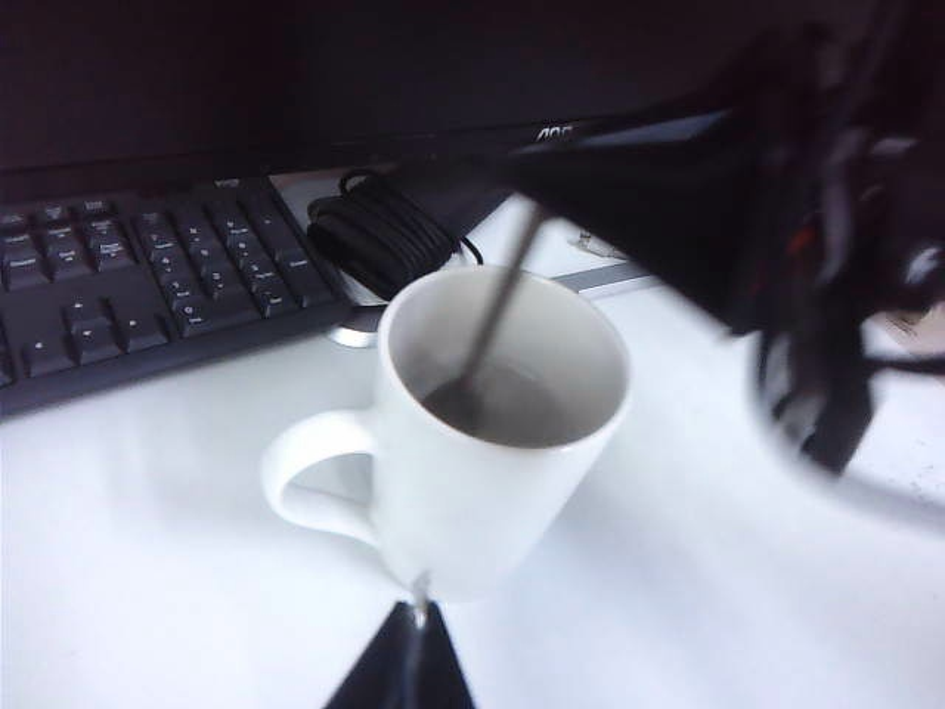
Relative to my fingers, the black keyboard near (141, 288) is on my left.
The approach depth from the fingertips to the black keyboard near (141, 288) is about 9.3 inches.
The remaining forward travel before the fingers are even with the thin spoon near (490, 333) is 6.3 inches.
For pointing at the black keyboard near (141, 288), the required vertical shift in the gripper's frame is down.
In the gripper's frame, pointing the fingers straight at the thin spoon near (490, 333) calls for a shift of 0.4 inches right and 1.4 inches down.
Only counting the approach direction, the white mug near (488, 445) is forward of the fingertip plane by 3.3 inches.
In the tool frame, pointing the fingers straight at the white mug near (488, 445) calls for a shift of 0.4 inches right and 1.2 inches down.
